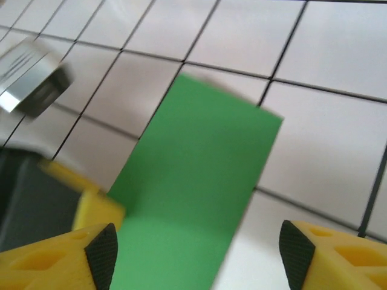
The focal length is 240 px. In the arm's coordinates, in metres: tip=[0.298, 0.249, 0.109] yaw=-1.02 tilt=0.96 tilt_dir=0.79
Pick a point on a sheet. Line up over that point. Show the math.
Sheet: pixel (193, 175)
Going straight down, the gripper lands at: (240, 248)
Error right in the image ≈ -0.035 m
Error up in the image ≈ 0.061 m
Image right, in the arm's axes = (cos(yaw), sin(yaw)) = (cos(-1.02), sin(-1.02)) = (0.523, -0.852)
Image up, in the arm's axes = (-sin(yaw), cos(yaw)) = (0.852, 0.523)
Move = error right × image right + error up × image up = -0.035 × (0.523, -0.852) + 0.061 × (0.852, 0.523) = (0.034, 0.062) m
Goal = tip + move = (0.298, 0.249) + (0.034, 0.062) = (0.332, 0.311) m
Distance to move = √(0.034² + 0.062²) = 0.071 m
Lined up already (within 0.02 m)? 0.071 ≥ 0.02, so no
